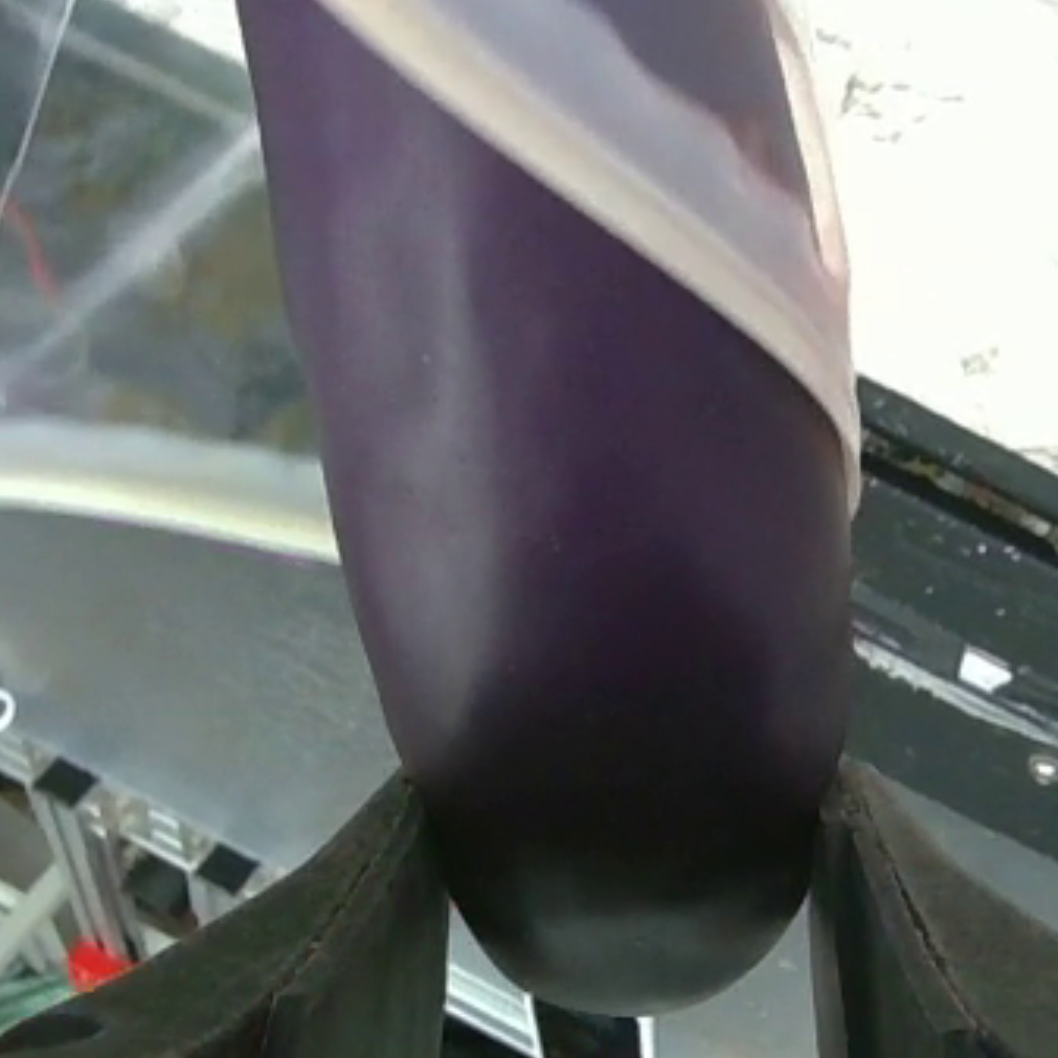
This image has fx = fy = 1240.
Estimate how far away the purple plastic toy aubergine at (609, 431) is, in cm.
11.0
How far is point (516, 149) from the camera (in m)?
0.089
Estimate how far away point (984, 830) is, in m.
0.451
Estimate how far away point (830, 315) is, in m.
0.111
